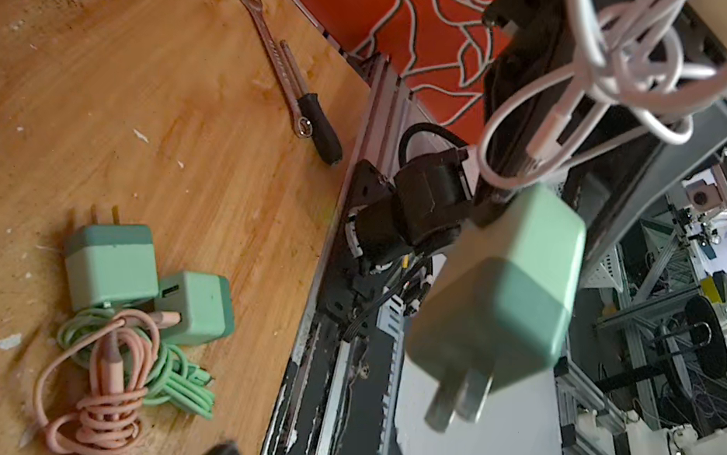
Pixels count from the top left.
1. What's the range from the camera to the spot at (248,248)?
About 48.6 centimetres from the camera.
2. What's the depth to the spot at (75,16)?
I'd estimate 44.5 centimetres.
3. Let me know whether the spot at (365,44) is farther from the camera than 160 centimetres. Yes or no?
no
